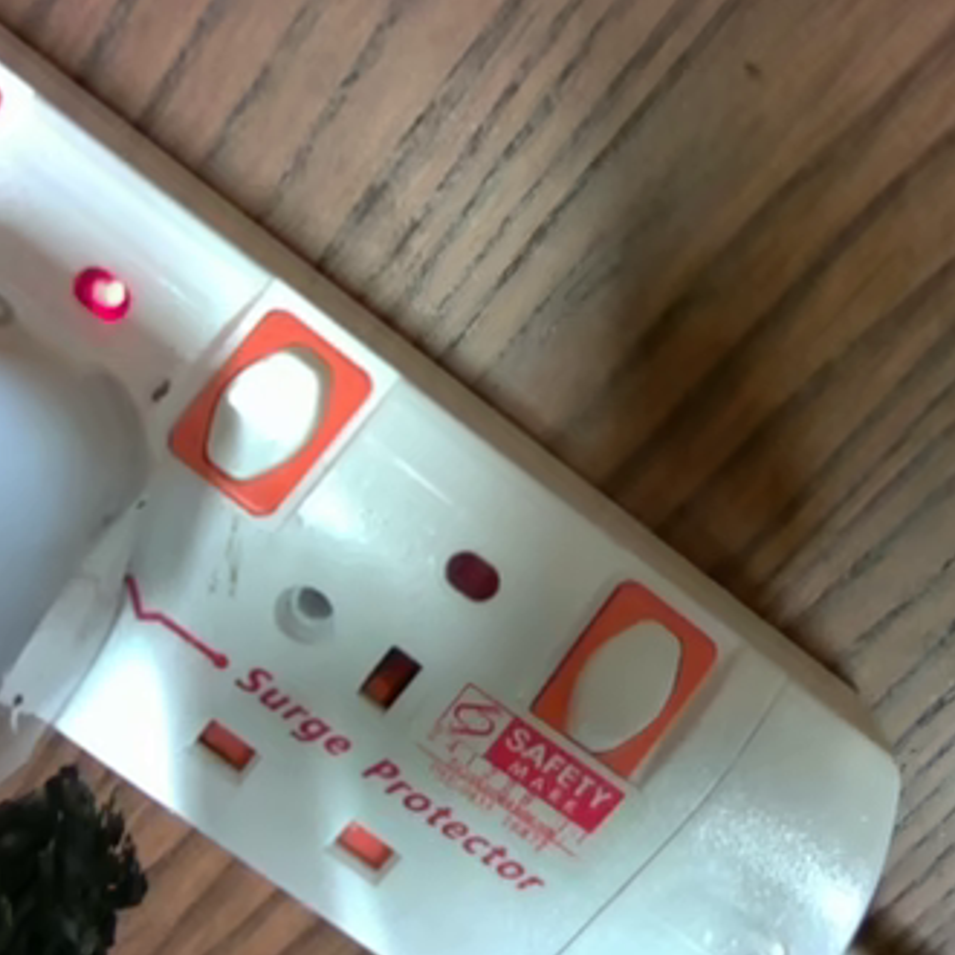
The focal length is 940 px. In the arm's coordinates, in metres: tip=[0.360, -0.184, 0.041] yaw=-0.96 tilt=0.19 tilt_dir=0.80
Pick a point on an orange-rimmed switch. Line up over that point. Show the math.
Orange-rimmed switch: at (632, 672)
Going straight down, the gripper lands at: (588, 727)
Offset right in the picture ~ 0.005 m
Offset up in the picture ~ 0.007 m
Picture right, in the arm's axes = (cos(yaw), sin(yaw)) = (cos(-0.96), sin(-0.96)) = (0.574, -0.819)
Picture up, in the arm's axes = (-sin(yaw), cos(yaw)) = (0.819, 0.574)
Move = offset right * picture right + offset up * picture up = 0.005 * (0.574, -0.819) + 0.007 * (0.819, 0.574) = (0.009, 0.000) m
Goal = tip + move = (0.360, -0.184) + (0.009, 0.000) = (0.369, -0.184) m
Length of the move = sqrt(0.009**2 + 0.000**2) = 0.009 m
Lined up before the move (within 0.02 m)? 0.009 < 0.02, so yes
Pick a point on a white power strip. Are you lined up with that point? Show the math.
White power strip: at (426, 684)
Going straight down, the gripper lands at: (588, 727)
Offset right in the picture ~ -0.020 m
Offset up in the picture ~ 0.006 m
Picture right, in the arm's axes = (cos(yaw), sin(yaw)) = (cos(-0.96), sin(-0.96)) = (0.574, -0.819)
Picture up, in the arm's axes = (-sin(yaw), cos(yaw)) = (0.819, 0.574)
Move = offset right * picture right + offset up * picture up = -0.020 * (0.574, -0.819) + 0.006 * (0.819, 0.574) = (-0.007, 0.020) m
Goal = tip + move = (0.360, -0.184) + (-0.007, 0.020) = (0.353, -0.164) m
Length of the move = sqrt((-0.007)**2 + 0.020**2) = 0.021 m
Lined up (within 0.02 m)? 0.021 >= 0.02, so no
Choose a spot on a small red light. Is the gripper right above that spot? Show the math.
Small red light: at (105, 296)
Going straight down, the gripper lands at: (588, 727)
Offset right in the picture ~ -0.057 m
Offset up in the picture ~ 0.052 m
Picture right, in the arm's axes = (cos(yaw), sin(yaw)) = (cos(-0.96), sin(-0.96)) = (0.574, -0.819)
Picture up, in the arm's axes = (-sin(yaw), cos(yaw)) = (0.819, 0.574)
Move = offset right * picture right + offset up * picture up = -0.057 * (0.574, -0.819) + 0.052 * (0.819, 0.574) = (0.010, 0.077) m
Goal = tip + move = (0.360, -0.184) + (0.010, 0.077) = (0.370, -0.107) m
Length of the move = sqrt(0.010**2 + 0.077**2) = 0.078 m
Lined up (within 0.02 m)? 0.078 >= 0.02, so no
